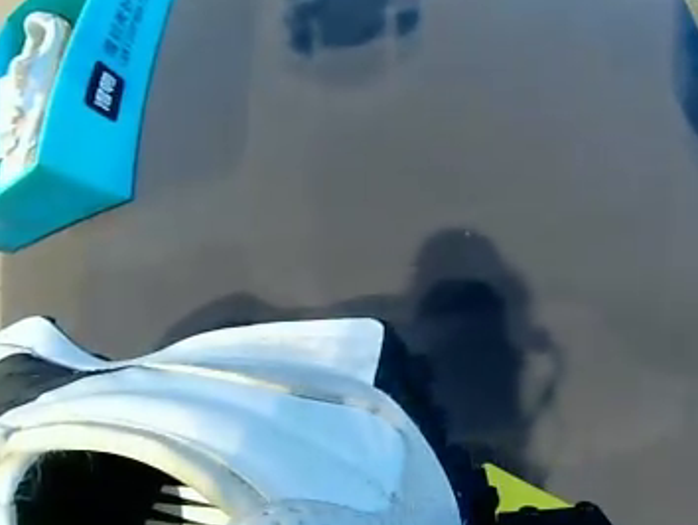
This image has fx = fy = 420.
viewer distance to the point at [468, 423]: 0.30 meters.
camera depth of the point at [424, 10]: 0.37 meters.
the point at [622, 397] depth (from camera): 0.27 meters.
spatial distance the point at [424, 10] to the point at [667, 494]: 0.52 meters.
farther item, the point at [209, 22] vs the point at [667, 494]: The point at [209, 22].
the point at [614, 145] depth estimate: 0.30 meters.
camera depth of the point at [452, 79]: 0.35 meters.
